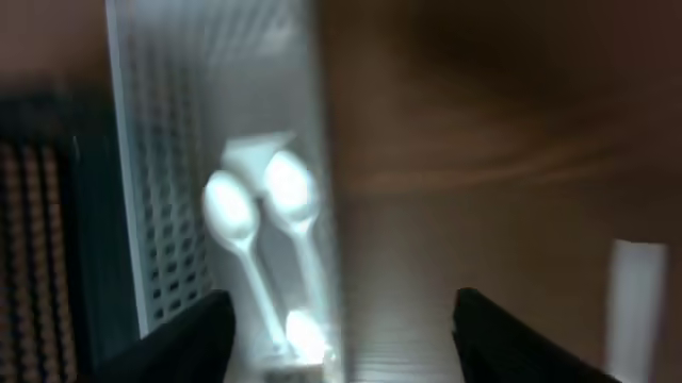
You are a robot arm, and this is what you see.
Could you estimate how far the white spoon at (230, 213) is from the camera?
approx. 30.0 centimeters

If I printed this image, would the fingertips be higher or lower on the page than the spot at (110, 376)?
higher

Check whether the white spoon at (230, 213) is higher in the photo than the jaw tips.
yes

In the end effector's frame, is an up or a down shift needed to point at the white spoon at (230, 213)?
down

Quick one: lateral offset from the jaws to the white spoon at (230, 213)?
left: 9.4 centimeters

